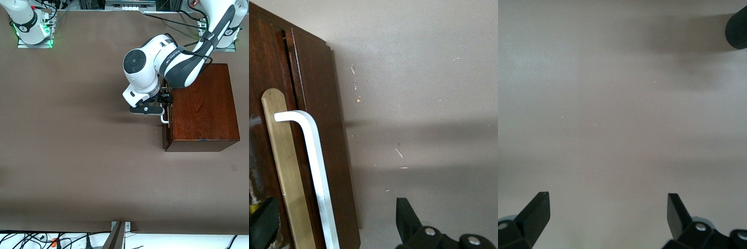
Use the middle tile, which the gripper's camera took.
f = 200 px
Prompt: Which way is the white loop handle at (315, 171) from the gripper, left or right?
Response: left

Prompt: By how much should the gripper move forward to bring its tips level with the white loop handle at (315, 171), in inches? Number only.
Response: 0.4

